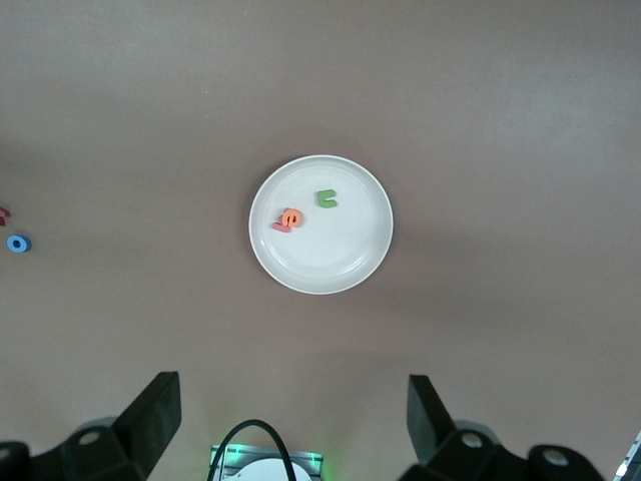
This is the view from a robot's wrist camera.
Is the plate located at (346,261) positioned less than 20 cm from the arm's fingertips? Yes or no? No.
